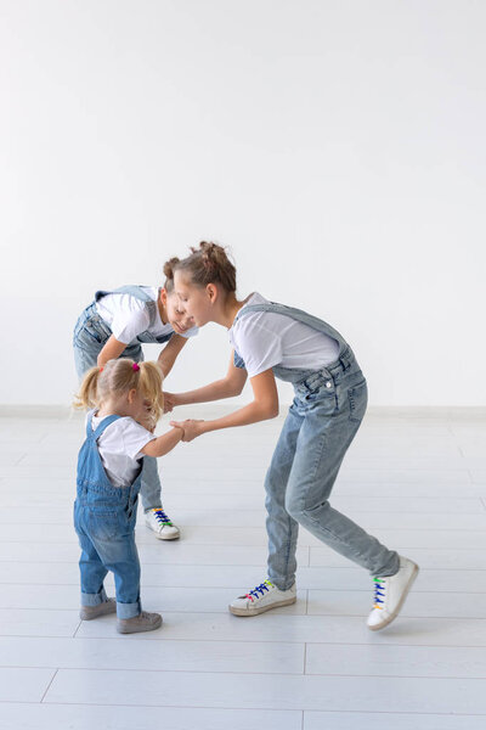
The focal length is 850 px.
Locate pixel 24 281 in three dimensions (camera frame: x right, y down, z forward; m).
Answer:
(-1.11, -0.42, 4.33)

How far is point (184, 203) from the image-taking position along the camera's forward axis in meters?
4.21

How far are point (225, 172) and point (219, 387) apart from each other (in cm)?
219

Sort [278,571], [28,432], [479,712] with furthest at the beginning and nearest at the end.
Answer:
[28,432], [278,571], [479,712]

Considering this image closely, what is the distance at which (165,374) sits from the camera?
2.59 metres

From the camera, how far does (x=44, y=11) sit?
411 cm

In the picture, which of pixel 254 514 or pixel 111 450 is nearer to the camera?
pixel 111 450

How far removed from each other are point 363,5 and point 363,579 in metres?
2.81

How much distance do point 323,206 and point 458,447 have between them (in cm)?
133

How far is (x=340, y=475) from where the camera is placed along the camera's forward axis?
3.39 metres

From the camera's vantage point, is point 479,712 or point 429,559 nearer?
point 479,712

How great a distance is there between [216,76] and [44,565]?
2.57 meters

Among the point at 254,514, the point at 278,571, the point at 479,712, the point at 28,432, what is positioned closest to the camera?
the point at 479,712

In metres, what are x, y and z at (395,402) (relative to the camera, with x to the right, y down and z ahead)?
(0.77, 0.19, 4.33)

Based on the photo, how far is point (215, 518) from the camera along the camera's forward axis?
294cm

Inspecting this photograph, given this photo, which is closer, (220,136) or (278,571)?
(278,571)

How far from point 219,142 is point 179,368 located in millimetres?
1135

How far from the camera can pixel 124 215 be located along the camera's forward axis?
4.23 metres

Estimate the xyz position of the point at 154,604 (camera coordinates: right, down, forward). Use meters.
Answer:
(-0.24, 0.64, 2.30)

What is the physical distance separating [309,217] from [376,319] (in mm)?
606

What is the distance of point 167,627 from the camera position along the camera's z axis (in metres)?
2.18

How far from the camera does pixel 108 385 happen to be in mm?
2088

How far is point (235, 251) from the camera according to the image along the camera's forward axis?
4.22m
